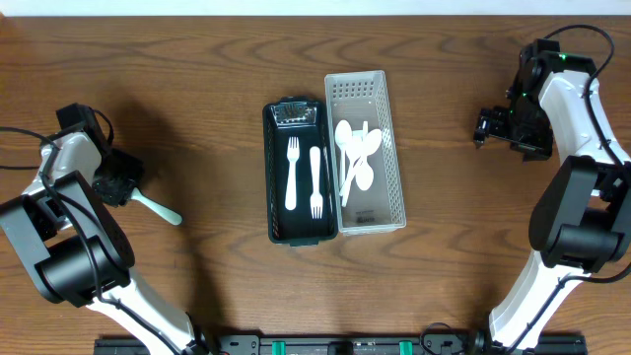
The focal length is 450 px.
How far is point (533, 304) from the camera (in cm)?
60.0
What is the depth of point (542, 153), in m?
0.804
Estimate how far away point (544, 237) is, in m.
0.526
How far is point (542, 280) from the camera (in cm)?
56.9
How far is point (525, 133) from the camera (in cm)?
76.7
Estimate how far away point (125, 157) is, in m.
0.858
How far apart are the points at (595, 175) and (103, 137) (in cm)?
68.6
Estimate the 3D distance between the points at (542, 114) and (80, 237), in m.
0.674
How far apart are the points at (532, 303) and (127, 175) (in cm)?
70.1
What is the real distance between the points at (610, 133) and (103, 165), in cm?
73.4
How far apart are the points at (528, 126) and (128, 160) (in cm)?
72.2
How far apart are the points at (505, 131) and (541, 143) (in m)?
0.065
